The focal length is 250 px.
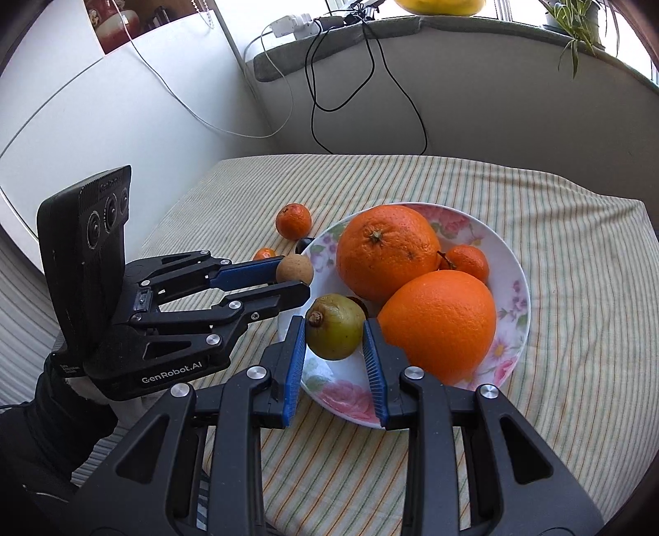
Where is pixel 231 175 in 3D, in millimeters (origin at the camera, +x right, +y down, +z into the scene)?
(-193, -166, 447)

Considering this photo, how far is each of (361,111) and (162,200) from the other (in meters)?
0.473

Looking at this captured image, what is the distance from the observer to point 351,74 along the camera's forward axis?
16.31 inches

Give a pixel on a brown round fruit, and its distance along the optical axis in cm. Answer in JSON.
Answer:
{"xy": [294, 269], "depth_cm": 16.4}

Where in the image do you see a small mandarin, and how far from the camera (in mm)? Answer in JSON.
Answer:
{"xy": [468, 262], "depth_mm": 150}

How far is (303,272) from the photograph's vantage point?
0.165 metres

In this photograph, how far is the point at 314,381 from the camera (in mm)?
144

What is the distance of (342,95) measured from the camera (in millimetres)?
465

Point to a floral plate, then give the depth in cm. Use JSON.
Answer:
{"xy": [510, 263], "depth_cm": 14.9}

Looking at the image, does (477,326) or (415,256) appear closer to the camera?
(477,326)

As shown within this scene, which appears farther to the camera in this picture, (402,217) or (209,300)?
(209,300)

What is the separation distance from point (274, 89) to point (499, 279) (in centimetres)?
63.3

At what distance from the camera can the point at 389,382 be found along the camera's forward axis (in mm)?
76

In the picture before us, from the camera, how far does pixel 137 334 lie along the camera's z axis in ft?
0.327

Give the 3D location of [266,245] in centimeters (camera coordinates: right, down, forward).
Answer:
(-7.4, -1.7, 28.5)

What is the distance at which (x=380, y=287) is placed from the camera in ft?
0.513

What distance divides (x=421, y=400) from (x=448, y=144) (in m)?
0.530

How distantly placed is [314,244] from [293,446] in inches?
6.33

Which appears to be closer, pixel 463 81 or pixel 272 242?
pixel 272 242

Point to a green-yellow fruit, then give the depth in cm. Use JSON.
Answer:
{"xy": [334, 332], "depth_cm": 11.1}

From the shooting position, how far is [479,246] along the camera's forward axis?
0.174m
